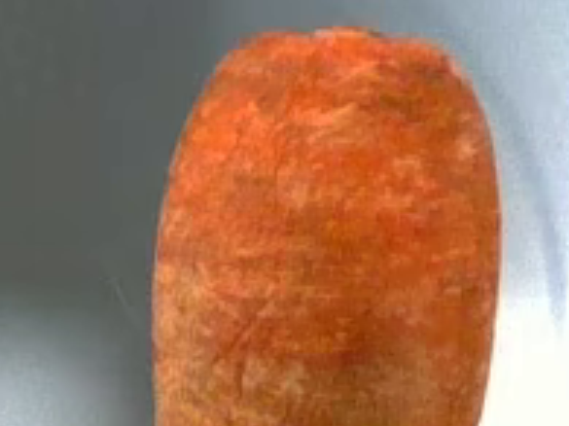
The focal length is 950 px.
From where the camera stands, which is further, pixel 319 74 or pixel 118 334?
pixel 118 334

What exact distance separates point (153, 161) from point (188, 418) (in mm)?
65

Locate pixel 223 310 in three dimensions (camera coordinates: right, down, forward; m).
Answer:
(-0.005, 0.007, 0.072)

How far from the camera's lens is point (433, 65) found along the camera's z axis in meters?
0.076

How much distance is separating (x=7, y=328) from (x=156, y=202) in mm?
29

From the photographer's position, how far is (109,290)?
13.8cm

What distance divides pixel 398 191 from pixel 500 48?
0.065 m

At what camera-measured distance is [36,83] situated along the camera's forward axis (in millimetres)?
134

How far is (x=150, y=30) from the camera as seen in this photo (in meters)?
0.133

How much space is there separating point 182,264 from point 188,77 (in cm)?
6.3

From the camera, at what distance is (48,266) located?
138 mm

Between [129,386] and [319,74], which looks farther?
[129,386]

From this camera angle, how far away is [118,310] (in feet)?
0.453

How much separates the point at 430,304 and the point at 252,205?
0.015m

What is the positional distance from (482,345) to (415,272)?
0.036 feet

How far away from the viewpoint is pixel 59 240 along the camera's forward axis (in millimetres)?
137

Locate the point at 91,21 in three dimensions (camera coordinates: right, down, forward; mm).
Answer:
(-27, -26, 133)

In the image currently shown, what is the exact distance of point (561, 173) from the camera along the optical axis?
130 millimetres

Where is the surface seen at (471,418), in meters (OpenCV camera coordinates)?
(0.015, 0.017, 0.077)

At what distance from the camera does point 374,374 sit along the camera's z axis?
0.070 m
